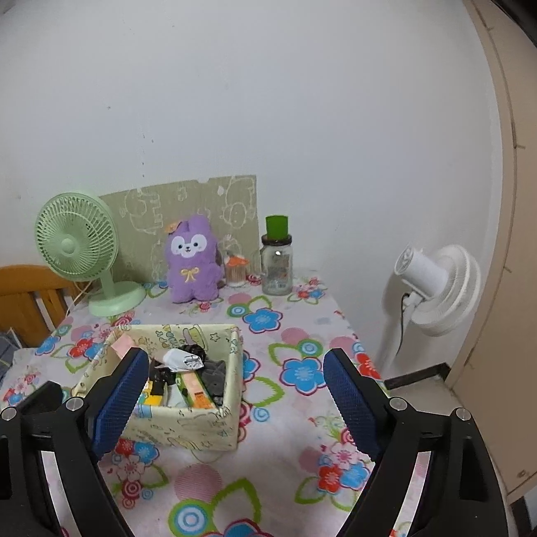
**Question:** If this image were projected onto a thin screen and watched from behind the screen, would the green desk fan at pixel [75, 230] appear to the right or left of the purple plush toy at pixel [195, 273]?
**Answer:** right

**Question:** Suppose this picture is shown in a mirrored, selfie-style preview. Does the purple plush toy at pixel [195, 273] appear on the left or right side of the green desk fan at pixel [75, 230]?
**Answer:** left

